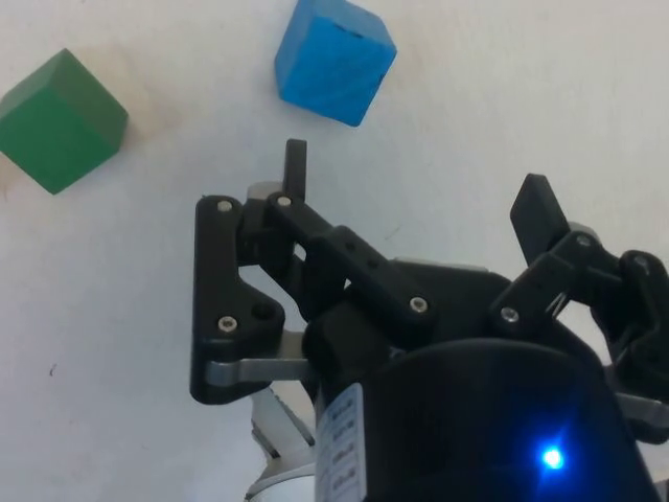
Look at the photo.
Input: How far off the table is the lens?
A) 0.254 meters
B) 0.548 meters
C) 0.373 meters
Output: C
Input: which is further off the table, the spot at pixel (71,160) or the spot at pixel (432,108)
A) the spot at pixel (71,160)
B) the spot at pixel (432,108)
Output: A
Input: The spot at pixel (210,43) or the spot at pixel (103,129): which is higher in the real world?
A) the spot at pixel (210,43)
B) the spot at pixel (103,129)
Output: B
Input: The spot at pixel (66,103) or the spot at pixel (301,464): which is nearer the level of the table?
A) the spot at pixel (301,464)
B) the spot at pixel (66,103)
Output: A
